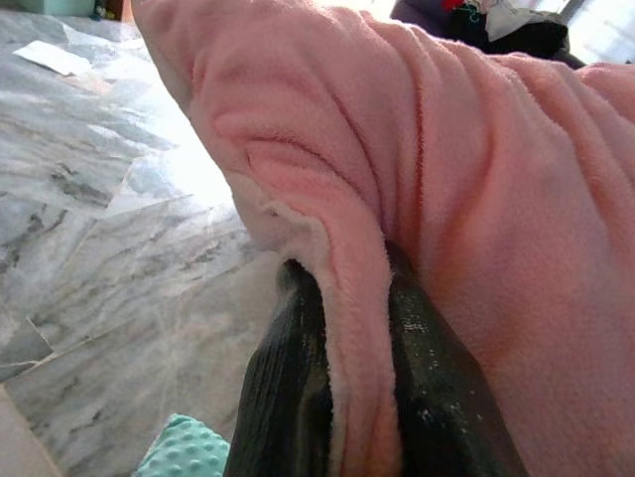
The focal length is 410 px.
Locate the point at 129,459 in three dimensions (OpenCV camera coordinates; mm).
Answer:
(-359, 415, 740)

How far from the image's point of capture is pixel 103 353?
2.794ft

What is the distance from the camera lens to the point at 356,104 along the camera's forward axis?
9.6 centimetres

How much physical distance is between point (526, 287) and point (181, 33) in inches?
4.86

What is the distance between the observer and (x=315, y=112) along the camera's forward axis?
93mm

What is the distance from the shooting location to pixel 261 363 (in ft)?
0.198

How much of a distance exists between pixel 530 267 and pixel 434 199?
2.5 cm

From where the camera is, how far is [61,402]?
2.486 ft

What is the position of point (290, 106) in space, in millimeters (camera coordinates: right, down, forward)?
(-8, -30, 95)

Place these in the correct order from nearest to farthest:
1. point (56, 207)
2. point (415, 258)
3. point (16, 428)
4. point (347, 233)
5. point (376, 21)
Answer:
1. point (347, 233)
2. point (415, 258)
3. point (376, 21)
4. point (16, 428)
5. point (56, 207)

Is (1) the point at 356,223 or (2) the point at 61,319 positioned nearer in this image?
(1) the point at 356,223

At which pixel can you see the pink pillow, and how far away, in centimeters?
(476, 199), 9.5 centimeters

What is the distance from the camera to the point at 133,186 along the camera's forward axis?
1.233 m

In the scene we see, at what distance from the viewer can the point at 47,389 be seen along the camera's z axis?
0.764 m

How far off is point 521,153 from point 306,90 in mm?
55

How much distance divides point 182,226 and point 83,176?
31.7cm

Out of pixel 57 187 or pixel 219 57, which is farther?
pixel 57 187

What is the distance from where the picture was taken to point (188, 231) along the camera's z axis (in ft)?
3.931
